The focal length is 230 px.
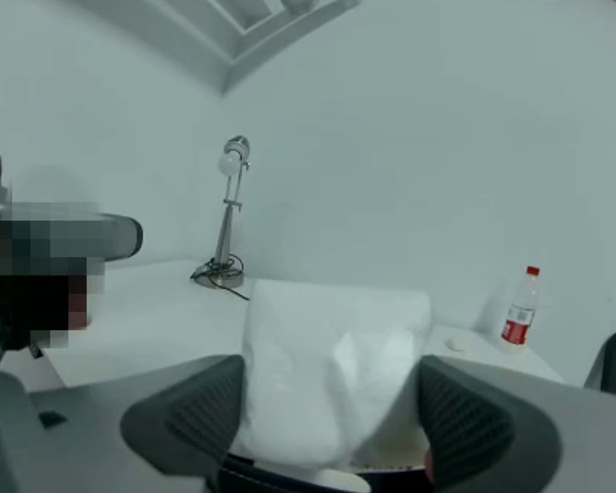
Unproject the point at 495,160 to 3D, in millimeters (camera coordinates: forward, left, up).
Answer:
(515, -533, 248)

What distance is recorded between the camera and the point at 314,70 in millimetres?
699

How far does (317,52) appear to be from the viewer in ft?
2.269

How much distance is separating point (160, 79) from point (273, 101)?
404mm

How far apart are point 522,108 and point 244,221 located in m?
1.001

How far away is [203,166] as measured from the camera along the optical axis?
871 mm

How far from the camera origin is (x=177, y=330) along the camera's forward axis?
0.395 m

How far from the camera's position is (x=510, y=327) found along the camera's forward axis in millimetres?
427

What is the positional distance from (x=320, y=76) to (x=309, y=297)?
855 mm

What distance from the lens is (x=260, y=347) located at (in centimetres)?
9.3

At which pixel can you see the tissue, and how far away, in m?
(329,372), 0.082 m

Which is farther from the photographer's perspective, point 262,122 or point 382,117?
point 262,122

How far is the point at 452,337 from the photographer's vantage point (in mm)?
515

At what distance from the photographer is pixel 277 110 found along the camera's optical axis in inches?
29.74

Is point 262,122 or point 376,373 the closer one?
point 376,373

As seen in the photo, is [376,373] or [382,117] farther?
[382,117]

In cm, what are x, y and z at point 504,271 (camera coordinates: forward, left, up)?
(52.3, -55.6, -7.4)

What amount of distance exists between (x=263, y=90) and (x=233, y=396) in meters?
0.965
